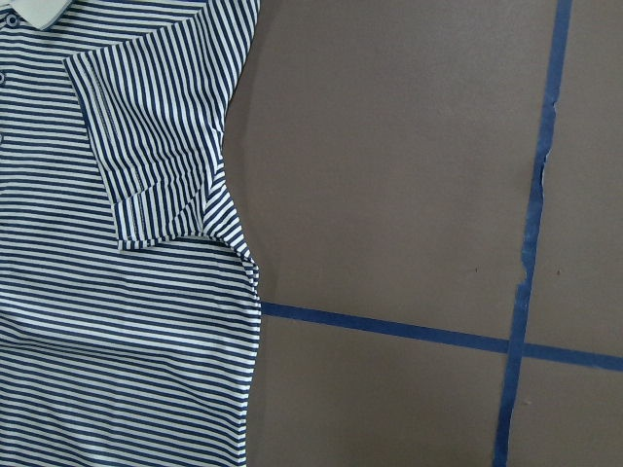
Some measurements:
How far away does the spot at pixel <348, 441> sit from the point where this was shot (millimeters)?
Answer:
Estimated at 334 mm.
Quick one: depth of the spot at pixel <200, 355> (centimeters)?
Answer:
34.5 cm from the camera.
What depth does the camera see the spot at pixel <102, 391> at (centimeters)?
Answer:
35.7 cm, roughly.
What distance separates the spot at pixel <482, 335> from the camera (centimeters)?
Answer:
I'd estimate 32.4 cm.
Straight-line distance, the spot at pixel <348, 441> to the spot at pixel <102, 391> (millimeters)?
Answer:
About 196 mm apart.
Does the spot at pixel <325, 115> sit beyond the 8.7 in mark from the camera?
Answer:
Yes
